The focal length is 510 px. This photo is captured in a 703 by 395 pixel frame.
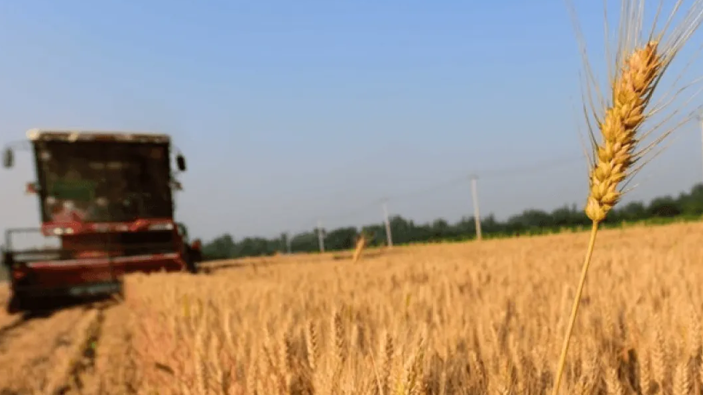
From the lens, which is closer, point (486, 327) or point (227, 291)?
point (486, 327)

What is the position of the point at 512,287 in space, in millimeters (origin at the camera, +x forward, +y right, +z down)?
(3001, 962, 537)

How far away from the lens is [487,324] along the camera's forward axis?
167cm

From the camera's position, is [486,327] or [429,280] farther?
[429,280]

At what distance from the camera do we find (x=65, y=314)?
27.1ft

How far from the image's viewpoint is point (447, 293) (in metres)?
2.59

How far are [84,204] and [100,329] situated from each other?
390 cm

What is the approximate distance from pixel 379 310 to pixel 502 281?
1.55m

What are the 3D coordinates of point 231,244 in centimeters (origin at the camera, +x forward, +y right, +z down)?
(2359, -537, 212)

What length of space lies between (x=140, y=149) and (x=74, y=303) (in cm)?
293

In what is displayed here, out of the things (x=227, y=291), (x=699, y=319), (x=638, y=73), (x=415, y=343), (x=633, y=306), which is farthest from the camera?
(x=227, y=291)

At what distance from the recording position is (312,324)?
146 centimetres

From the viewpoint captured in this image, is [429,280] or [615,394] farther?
[429,280]

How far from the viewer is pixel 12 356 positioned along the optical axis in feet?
16.6

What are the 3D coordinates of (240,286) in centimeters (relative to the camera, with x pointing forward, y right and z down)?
(378, -80, 65)

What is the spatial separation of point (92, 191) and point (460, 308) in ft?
29.7

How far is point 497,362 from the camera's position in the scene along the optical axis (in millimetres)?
1223

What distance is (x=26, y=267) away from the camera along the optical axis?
840 cm

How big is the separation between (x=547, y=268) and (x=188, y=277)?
3936 millimetres

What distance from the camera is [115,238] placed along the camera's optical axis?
30.7 ft

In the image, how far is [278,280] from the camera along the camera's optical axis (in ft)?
15.6

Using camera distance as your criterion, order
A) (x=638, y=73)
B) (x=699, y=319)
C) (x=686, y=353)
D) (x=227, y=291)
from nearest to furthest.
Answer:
(x=638, y=73) < (x=686, y=353) < (x=699, y=319) < (x=227, y=291)

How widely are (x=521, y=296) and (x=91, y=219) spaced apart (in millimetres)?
8845
